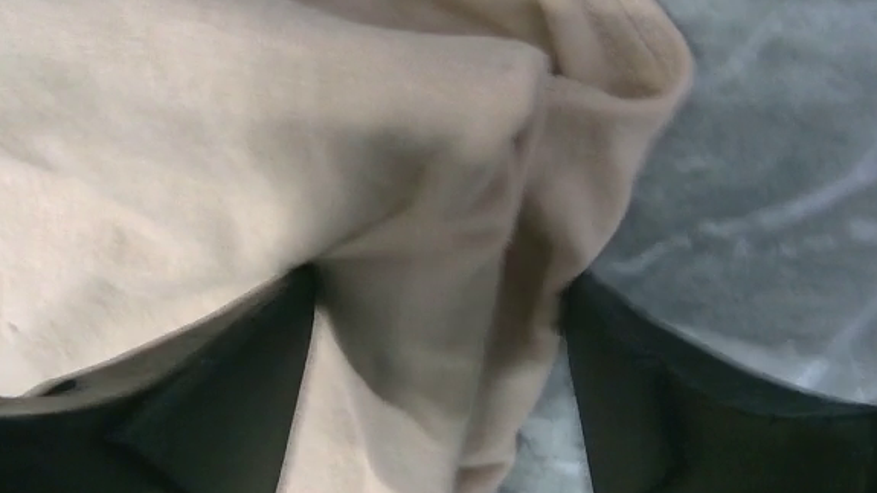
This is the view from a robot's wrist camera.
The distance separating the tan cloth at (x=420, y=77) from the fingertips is 54 mm.
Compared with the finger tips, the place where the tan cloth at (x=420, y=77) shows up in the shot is higher.
